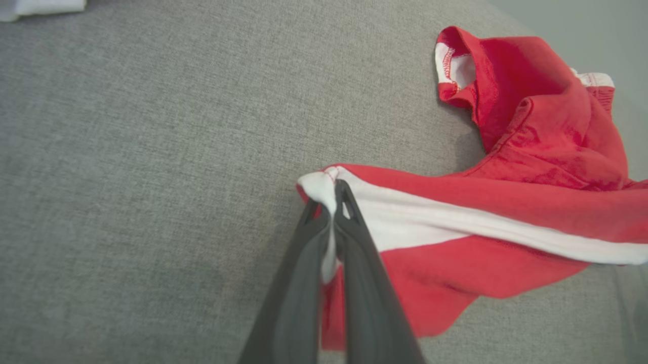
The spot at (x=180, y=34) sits 0.125 meters from the camera.
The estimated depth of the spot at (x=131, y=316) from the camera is 0.090 meters.
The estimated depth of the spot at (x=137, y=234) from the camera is 0.097 meters.
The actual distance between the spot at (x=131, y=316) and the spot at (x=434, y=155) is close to 0.171 meters.
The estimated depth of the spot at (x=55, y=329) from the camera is 0.082 meters.
